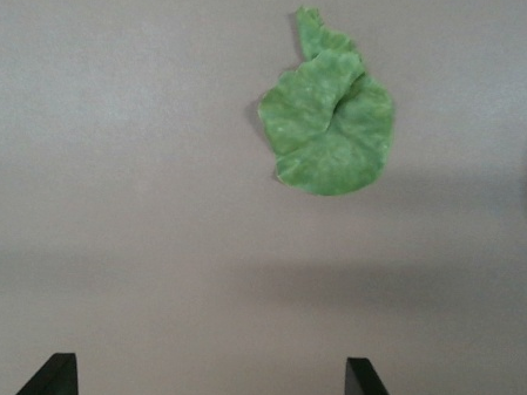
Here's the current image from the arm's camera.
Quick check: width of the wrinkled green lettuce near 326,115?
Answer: 99 millimeters
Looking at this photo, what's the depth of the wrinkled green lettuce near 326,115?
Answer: 352 millimeters
